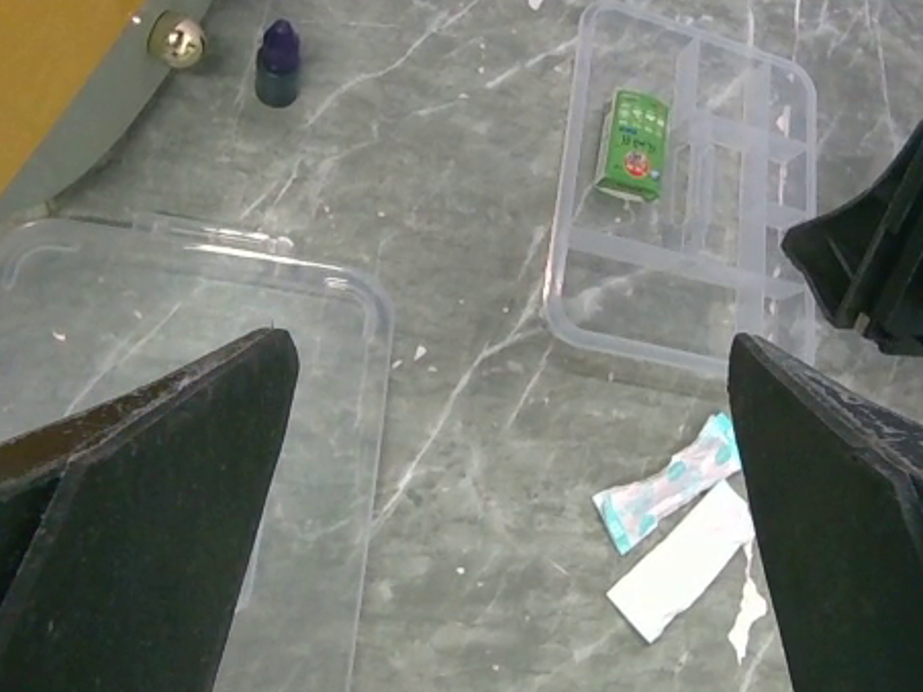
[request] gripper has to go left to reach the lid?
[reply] Yes.
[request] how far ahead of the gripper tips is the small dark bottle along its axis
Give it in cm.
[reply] Around 21.8 centimeters.
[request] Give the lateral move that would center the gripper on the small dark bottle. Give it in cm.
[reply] Left 12.5 centimeters.
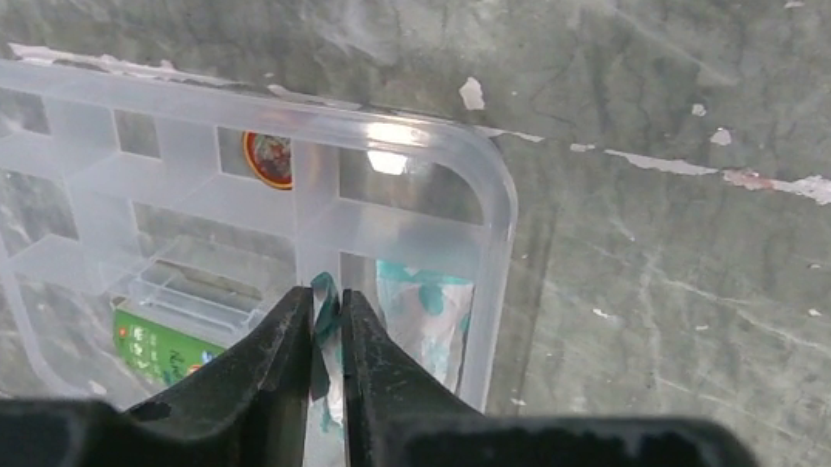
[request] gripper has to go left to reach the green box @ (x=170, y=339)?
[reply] Yes.
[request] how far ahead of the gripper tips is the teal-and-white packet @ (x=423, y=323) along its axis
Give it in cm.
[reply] Around 1.9 centimeters.
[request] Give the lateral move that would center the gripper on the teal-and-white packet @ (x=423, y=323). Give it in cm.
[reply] Right 2.1 centimeters.
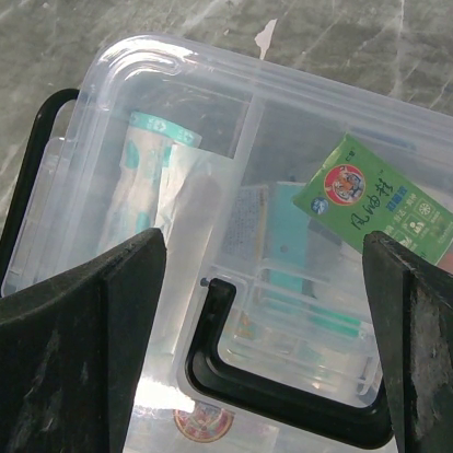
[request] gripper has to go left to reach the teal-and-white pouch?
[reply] Yes.
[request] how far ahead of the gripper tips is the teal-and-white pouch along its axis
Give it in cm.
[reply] Around 2.2 centimeters.
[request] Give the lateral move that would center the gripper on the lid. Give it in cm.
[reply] Left 0.3 centimeters.
